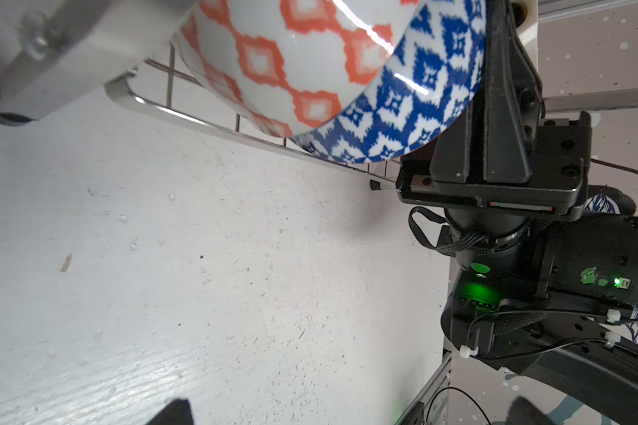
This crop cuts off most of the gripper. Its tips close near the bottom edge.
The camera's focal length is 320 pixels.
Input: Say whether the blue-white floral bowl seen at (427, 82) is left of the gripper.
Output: no
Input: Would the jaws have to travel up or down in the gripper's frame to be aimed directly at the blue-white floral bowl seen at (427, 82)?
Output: You'd move up.
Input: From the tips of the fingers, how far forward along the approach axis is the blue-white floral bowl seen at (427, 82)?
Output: It's 7 centimeters.
